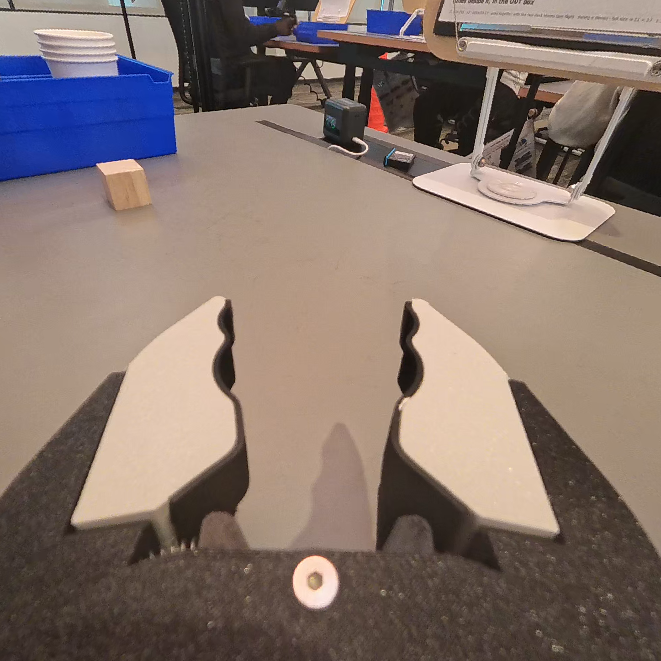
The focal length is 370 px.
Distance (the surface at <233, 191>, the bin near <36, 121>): 23.4 cm
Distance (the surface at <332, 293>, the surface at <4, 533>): 26.5 cm
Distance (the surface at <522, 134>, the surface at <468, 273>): 153.5 cm
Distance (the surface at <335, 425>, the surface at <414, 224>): 29.1 cm
